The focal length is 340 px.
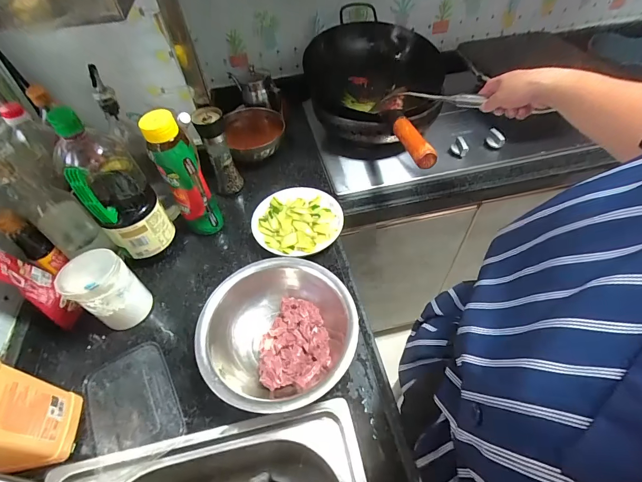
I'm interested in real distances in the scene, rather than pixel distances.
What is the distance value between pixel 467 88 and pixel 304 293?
864 mm

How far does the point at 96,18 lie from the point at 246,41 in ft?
2.180

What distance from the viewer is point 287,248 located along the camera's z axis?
63.9 cm

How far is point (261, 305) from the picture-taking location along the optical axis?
55.3cm

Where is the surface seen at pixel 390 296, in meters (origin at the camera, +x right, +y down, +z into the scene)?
(0.228, 0.183, 1.115)

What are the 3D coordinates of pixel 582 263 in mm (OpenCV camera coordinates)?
(161, 14, 208)

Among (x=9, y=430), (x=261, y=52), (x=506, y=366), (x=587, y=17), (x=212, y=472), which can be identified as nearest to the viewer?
(x=506, y=366)

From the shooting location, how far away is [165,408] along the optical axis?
0.483 meters

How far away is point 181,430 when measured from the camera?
18.50 inches

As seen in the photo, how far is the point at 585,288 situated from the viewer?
19.1 centimetres

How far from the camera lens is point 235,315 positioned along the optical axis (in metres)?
0.534

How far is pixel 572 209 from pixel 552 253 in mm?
36

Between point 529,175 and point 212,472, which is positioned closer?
point 212,472

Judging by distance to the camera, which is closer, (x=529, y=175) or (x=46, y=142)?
(x=46, y=142)

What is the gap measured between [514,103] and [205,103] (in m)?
0.561

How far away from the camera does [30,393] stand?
41.0 cm

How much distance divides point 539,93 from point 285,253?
469 mm

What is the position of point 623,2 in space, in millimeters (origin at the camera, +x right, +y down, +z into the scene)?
(937, -740, 1050)

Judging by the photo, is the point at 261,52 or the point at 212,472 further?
the point at 261,52

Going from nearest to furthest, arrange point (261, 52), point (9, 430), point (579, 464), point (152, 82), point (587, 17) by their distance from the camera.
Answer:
point (579, 464) → point (9, 430) → point (152, 82) → point (261, 52) → point (587, 17)

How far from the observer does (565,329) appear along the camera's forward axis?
0.608 feet

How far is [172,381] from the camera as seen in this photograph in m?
0.515

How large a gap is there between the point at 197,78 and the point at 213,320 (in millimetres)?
480
